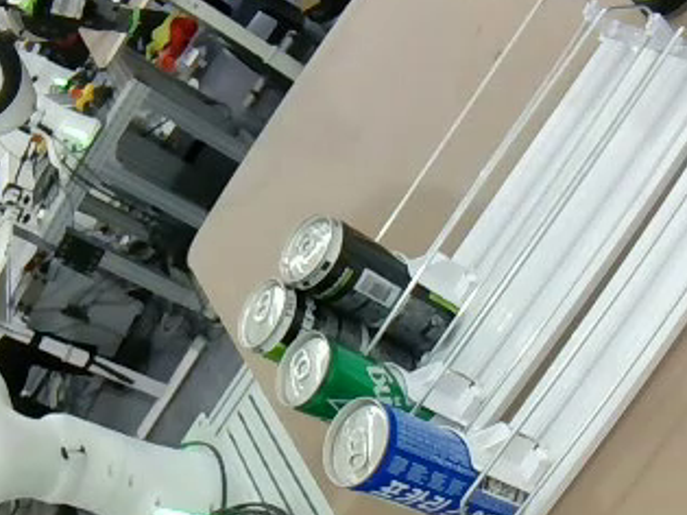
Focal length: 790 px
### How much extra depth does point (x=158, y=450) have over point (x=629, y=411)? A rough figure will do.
55 cm

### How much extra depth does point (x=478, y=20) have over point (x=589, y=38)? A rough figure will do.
14 cm

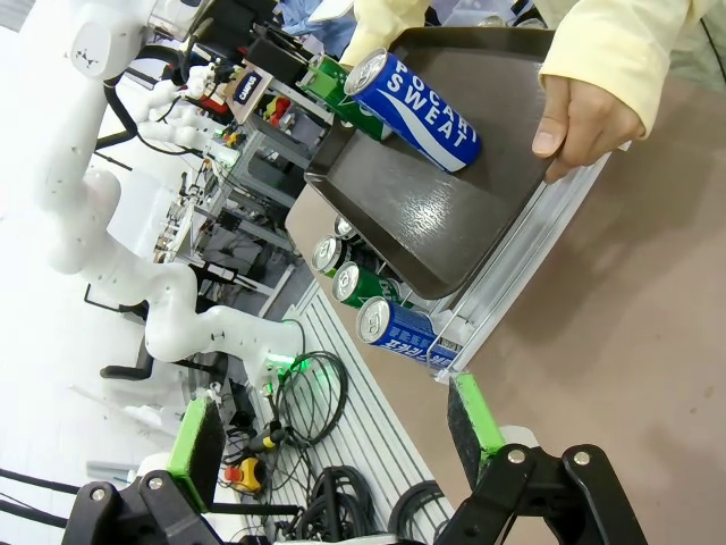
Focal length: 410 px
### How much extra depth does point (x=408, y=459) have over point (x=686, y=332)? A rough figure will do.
38 cm

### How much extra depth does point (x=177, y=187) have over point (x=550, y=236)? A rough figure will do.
273 cm

